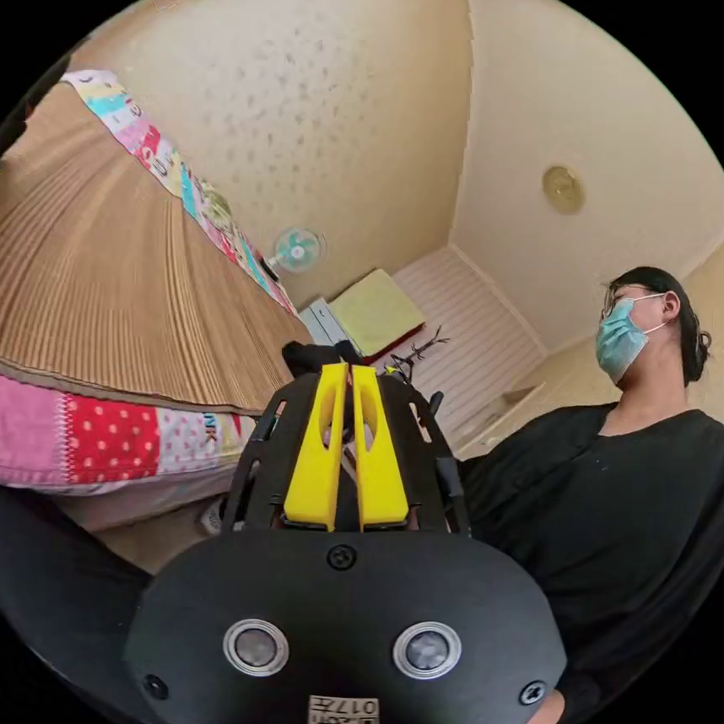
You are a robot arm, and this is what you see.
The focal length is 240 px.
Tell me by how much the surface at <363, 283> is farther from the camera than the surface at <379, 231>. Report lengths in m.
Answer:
0.54
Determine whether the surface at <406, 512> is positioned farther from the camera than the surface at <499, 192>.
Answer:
No.
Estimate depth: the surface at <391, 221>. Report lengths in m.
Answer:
2.68
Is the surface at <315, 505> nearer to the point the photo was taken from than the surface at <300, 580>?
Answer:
No.
